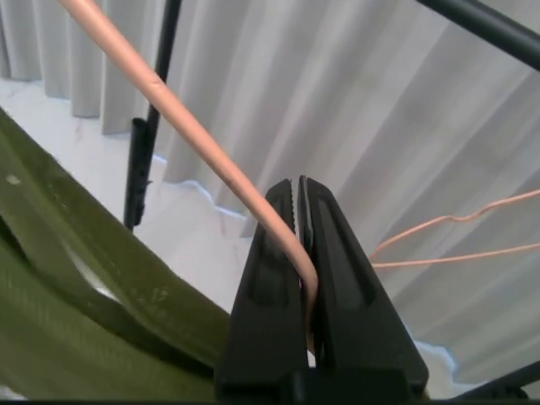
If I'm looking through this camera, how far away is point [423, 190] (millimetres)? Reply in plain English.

Point [423, 190] lies at roughly 1094 millimetres from the camera.

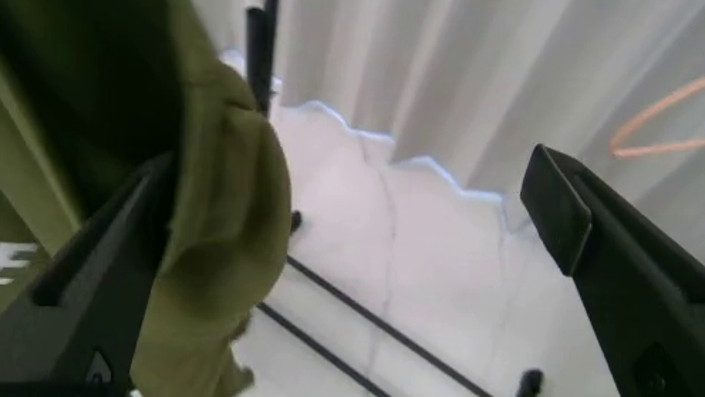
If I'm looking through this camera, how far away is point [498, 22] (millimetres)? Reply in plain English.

Point [498, 22] lies at roughly 1073 millimetres from the camera.

